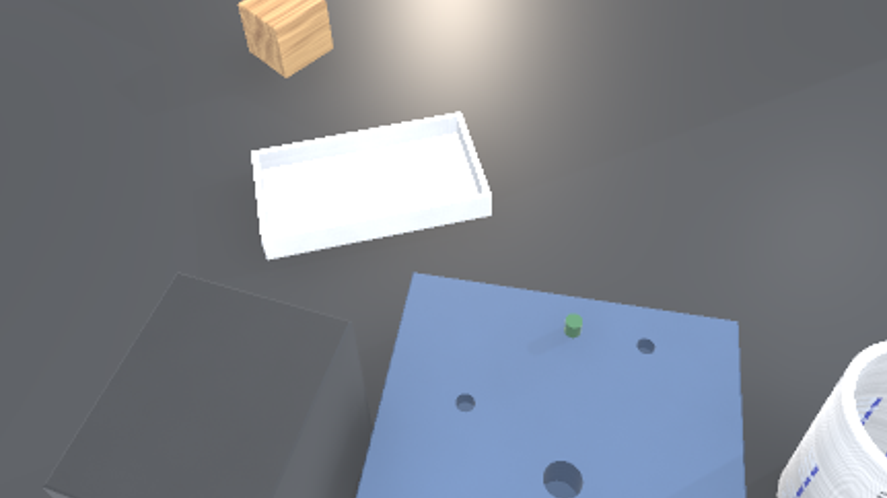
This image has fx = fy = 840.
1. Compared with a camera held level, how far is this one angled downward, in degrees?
54
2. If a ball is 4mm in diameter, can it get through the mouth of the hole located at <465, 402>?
Yes
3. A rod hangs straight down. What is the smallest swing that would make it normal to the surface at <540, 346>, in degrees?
0
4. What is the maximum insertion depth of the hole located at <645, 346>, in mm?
7
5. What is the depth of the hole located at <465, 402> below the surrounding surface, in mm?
7
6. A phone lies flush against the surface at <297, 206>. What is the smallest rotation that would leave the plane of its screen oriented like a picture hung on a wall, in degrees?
90
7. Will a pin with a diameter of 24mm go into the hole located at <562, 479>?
No
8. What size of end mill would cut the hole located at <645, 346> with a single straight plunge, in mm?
7
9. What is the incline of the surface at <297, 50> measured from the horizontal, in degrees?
90
